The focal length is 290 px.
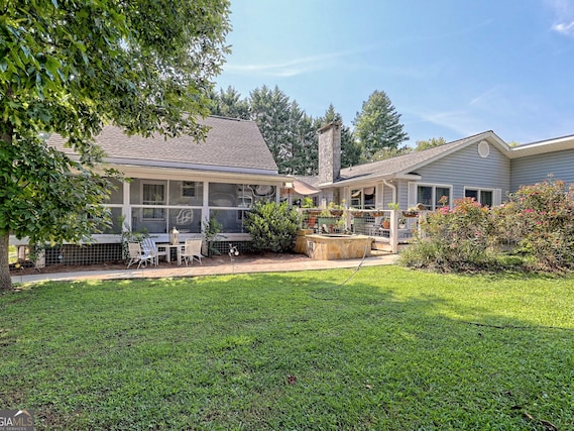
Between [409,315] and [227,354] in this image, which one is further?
[409,315]

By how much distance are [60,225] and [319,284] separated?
4566 millimetres

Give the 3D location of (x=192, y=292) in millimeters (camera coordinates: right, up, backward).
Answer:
(-1675, -1359, -5245)

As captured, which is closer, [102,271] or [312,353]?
[312,353]

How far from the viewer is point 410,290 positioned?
5.22 metres

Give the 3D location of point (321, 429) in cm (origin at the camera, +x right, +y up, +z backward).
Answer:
(22, -136, -186)

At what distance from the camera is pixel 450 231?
709 cm

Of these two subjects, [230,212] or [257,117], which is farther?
[257,117]

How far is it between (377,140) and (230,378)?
39.8m

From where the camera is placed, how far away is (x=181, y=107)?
5.61 metres

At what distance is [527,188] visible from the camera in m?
7.35

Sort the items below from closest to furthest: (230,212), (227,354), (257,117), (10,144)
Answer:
(227,354) → (10,144) → (230,212) → (257,117)

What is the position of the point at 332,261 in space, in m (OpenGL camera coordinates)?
(1.33, -1.35, -8.53)

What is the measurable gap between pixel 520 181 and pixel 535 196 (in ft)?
29.2

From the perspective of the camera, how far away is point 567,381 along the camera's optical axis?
7.68 ft

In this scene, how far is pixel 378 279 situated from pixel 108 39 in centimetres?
585

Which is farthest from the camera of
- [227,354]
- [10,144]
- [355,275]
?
[355,275]

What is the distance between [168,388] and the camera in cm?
230

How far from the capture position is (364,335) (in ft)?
10.6

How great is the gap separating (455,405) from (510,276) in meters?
5.57

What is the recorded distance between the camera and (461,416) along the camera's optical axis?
197 cm

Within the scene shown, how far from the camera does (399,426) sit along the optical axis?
1.88 meters

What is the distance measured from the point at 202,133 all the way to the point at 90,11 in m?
2.92
